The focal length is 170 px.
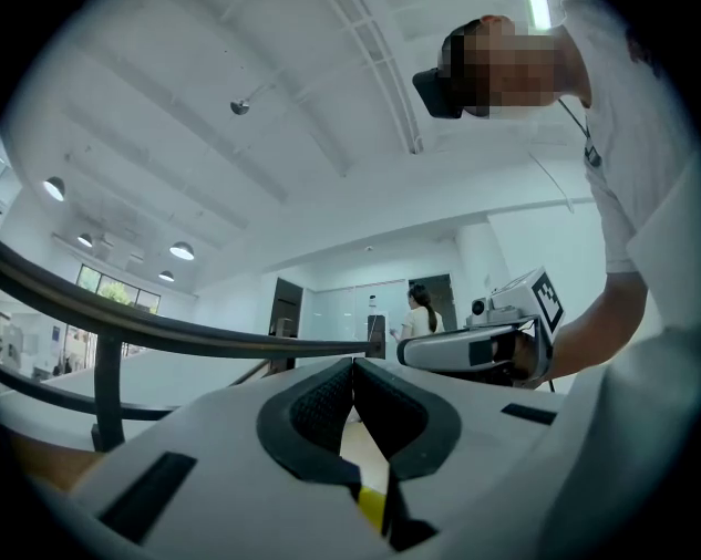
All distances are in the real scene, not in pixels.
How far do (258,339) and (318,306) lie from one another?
4.768 meters

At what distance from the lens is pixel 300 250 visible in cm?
295.0

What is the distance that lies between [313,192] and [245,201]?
1.988 meters

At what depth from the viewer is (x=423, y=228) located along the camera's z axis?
2.102 metres

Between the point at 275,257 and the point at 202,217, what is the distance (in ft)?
10.171

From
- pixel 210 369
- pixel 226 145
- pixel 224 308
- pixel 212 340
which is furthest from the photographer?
pixel 224 308

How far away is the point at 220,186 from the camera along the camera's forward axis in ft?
10.440

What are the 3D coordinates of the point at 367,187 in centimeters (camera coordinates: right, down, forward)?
(28.7, -162.0, 269.7)

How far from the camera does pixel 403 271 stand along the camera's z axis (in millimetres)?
4404

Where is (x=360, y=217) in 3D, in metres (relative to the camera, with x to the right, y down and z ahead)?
(0.156, -0.989, 2.539)

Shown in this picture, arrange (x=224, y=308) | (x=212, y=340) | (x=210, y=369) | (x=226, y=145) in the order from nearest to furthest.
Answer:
(x=212, y=340), (x=210, y=369), (x=226, y=145), (x=224, y=308)

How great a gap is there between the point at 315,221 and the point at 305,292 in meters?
2.656

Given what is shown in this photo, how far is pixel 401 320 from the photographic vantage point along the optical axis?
13.441 ft

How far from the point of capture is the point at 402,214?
220.9 centimetres

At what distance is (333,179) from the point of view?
3.202m

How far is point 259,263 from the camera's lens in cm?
350.2

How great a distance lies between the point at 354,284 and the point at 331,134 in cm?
372.0

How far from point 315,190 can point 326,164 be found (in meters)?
0.616

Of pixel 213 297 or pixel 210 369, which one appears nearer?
pixel 210 369

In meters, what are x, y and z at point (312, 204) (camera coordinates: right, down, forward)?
(-0.782, -1.573, 3.250)

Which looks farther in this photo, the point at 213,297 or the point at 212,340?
the point at 213,297

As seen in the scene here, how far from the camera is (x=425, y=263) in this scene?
13.854 feet

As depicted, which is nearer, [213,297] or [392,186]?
[392,186]
